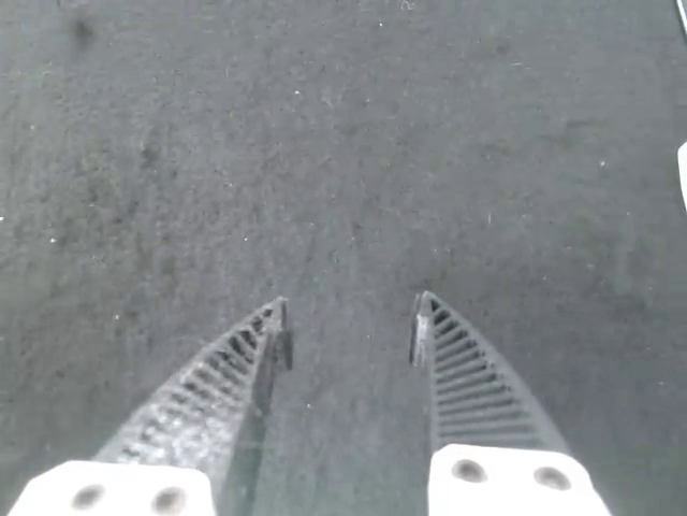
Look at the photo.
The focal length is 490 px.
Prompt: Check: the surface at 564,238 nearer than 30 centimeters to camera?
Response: yep

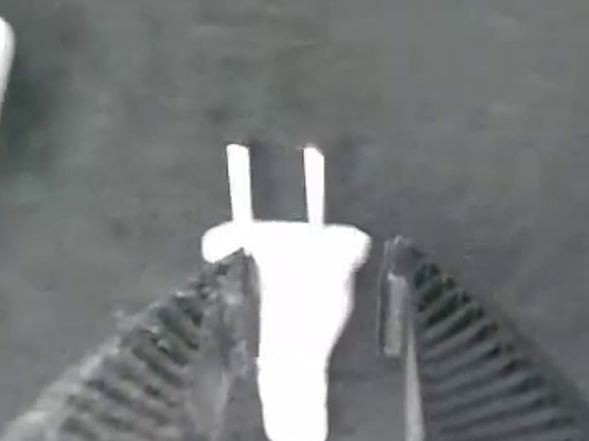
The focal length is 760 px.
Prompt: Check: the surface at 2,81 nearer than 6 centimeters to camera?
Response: nope

